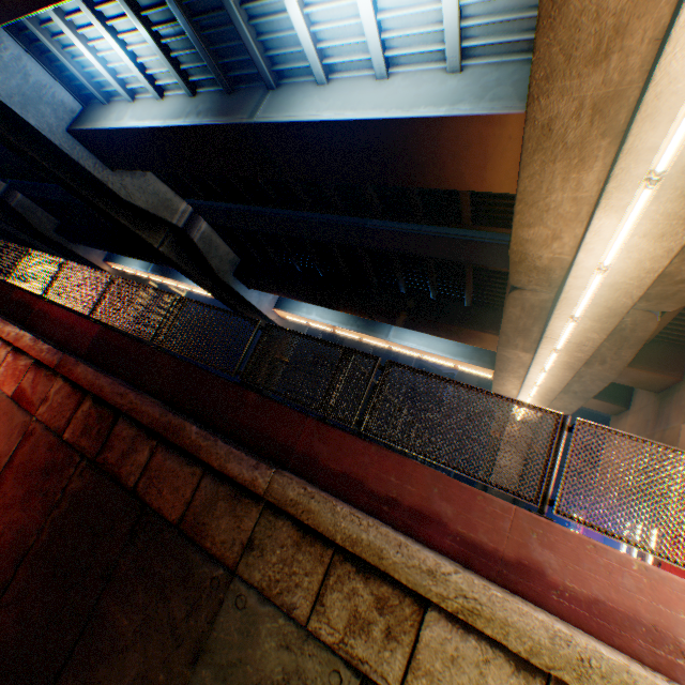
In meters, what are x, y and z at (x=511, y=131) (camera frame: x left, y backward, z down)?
(-3.41, -6.93, -4.28)

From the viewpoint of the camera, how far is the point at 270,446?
543 centimetres

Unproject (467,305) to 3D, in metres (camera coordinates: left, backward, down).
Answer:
(-6.26, -17.20, -1.85)

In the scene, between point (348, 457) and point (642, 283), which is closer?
point (348, 457)

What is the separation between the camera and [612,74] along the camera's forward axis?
477cm

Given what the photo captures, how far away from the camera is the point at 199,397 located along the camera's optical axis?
6285 mm

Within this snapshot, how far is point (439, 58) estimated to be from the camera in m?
7.73

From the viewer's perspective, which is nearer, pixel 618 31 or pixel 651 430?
pixel 618 31

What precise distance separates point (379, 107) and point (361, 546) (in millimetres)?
8869

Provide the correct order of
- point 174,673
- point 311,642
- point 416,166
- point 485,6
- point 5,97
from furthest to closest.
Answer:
1. point 5,97
2. point 416,166
3. point 485,6
4. point 174,673
5. point 311,642

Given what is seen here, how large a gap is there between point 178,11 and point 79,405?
10021 millimetres

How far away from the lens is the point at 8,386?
26.7 ft

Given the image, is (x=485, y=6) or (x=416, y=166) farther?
(x=416, y=166)

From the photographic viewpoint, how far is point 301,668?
405cm

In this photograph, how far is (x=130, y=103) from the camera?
13.1 metres

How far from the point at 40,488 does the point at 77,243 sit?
40.2m

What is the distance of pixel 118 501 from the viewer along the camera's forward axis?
231 inches

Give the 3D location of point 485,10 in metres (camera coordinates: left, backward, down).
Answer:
(-2.77, -6.64, -6.44)

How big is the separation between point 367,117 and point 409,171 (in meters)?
1.71

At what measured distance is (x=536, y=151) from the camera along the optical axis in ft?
20.4

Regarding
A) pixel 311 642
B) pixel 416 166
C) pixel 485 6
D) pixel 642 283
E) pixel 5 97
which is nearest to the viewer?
pixel 311 642

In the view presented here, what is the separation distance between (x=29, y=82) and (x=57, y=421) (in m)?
14.3

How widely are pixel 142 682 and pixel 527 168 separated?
10.3 meters
